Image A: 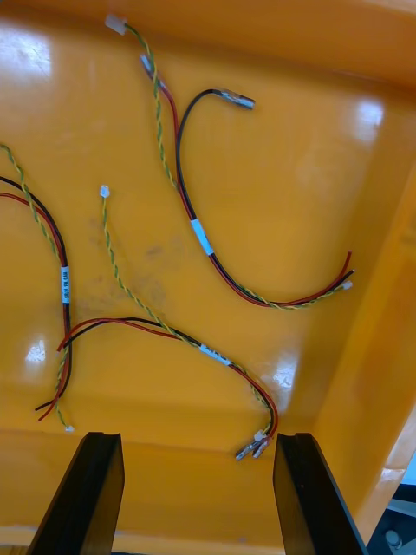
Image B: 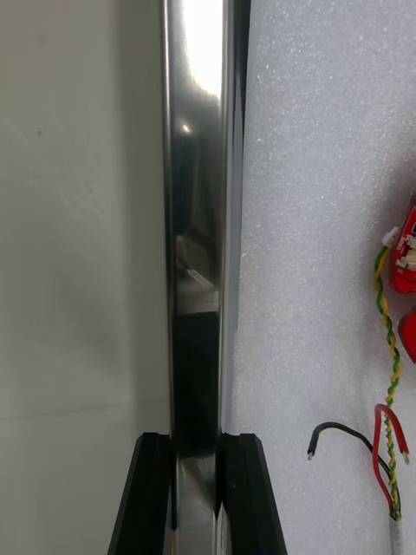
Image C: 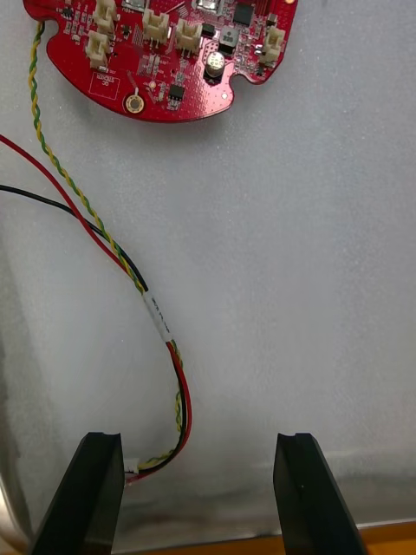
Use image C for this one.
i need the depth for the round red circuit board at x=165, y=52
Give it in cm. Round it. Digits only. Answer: 11
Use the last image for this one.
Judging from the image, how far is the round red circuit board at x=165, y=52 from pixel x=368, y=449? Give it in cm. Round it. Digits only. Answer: 20
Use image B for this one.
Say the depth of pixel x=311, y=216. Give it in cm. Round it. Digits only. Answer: 10
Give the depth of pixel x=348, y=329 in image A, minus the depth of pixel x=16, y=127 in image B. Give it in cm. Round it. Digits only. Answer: 15
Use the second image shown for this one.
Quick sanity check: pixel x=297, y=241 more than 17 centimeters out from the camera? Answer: no
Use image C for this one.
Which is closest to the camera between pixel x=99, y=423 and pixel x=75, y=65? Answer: pixel x=75, y=65
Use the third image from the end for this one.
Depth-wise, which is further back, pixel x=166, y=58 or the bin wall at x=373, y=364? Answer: bin wall at x=373, y=364
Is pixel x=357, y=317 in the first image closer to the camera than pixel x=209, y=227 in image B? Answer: no
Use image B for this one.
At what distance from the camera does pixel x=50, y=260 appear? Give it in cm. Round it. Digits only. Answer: 10
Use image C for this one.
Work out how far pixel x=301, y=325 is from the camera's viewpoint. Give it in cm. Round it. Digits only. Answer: 15
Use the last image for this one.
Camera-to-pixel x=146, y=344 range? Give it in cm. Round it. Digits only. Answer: 15
